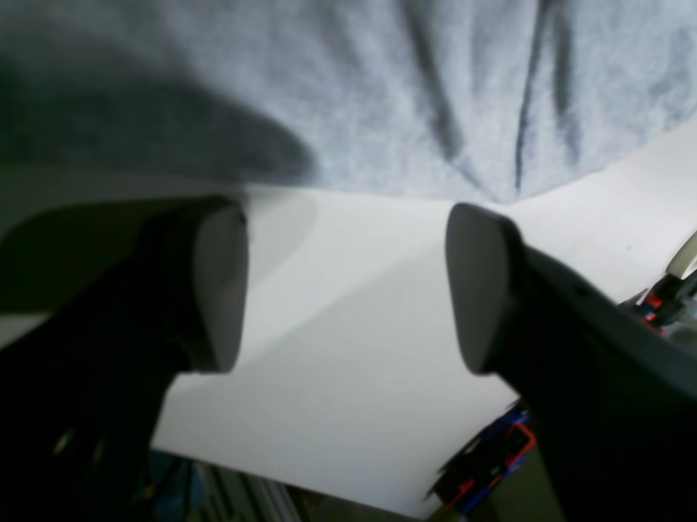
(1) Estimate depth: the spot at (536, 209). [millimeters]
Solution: 218 mm.
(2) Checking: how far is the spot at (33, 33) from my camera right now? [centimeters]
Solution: 7 cm.
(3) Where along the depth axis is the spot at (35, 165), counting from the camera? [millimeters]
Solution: 81 mm.
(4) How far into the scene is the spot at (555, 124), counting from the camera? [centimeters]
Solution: 17 cm.
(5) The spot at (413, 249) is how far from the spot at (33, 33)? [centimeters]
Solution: 14 cm.
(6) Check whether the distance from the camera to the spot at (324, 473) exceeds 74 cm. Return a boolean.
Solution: False
